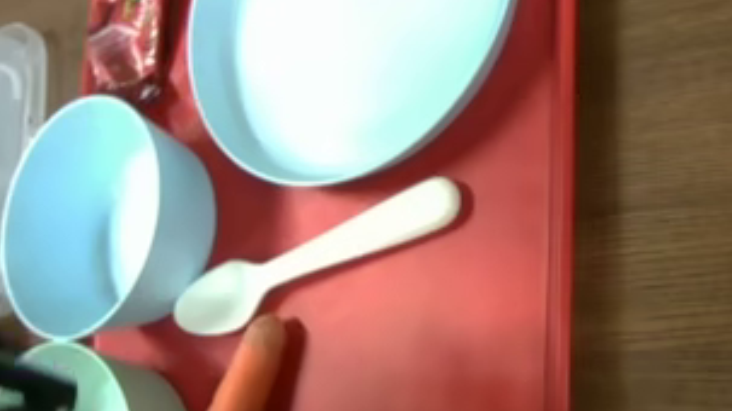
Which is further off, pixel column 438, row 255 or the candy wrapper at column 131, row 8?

The candy wrapper at column 131, row 8.

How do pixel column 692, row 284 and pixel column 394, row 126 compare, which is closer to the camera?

Pixel column 692, row 284.

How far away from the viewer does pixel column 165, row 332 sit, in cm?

41.9 cm.

